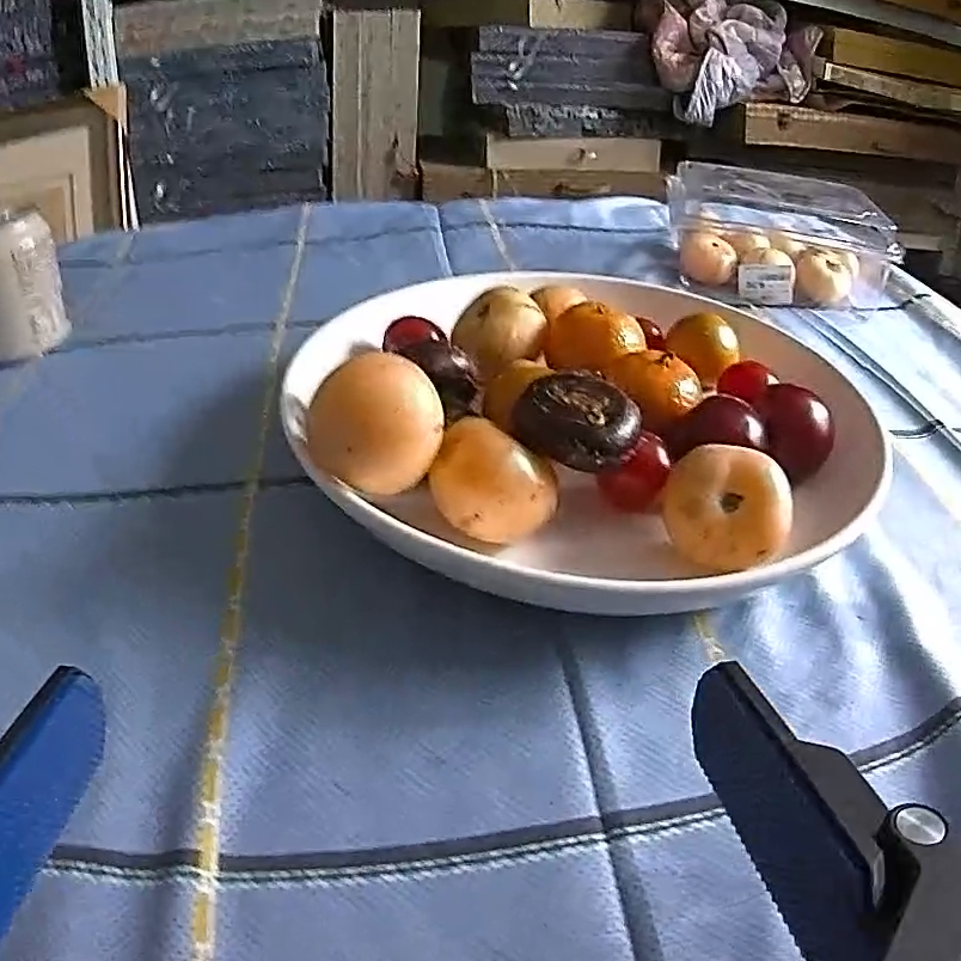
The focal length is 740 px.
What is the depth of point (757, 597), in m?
0.24
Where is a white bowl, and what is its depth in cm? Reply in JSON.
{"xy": [852, 488], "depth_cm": 24.6}
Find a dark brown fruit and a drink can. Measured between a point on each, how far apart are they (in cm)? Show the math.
Dark brown fruit: pixel (577, 422), depth ≈ 23.4 cm
Drink can: pixel (12, 303), depth ≈ 39.4 cm
Difference across the image ≈ 30.5 cm
Depth difference = 39.4 - 23.4 = 16.0 cm
Total distance = sqrt(difference across the image^2 + depth difference^2) = sqrt(30.5^2 + 16.0^2) = 34.4 cm
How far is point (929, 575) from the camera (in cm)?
24.0
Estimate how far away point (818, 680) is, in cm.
20.8
